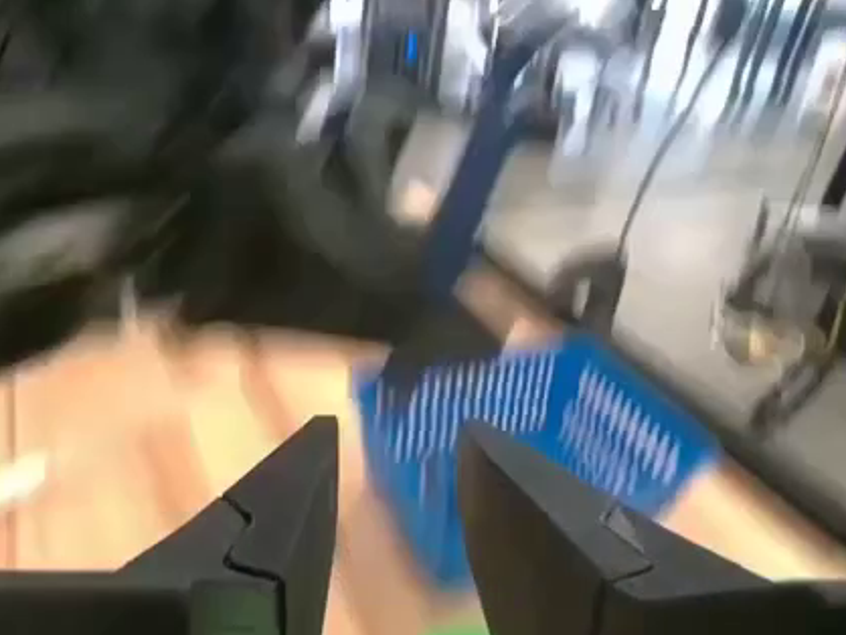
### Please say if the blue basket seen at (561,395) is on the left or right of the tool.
Right.

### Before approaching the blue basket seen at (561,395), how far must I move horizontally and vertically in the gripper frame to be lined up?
Right 11.9 cm / down 12.2 cm.

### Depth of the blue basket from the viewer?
39.9 cm.

